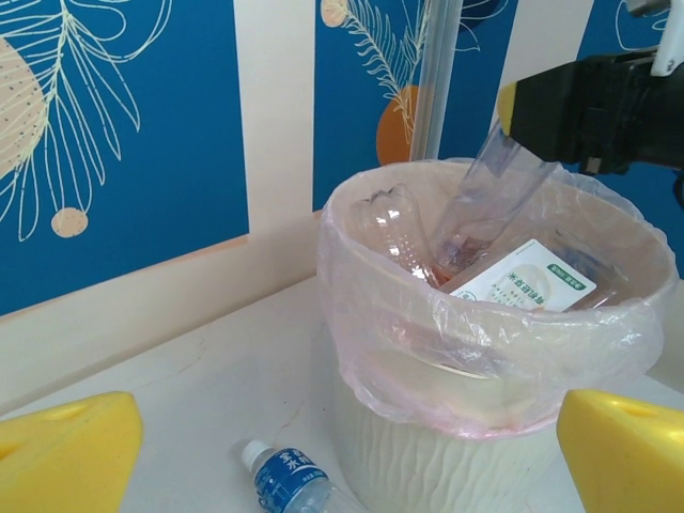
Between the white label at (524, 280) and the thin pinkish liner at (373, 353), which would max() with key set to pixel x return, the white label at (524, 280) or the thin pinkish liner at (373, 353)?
the white label
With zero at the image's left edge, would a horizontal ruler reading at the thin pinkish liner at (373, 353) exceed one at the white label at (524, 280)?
no
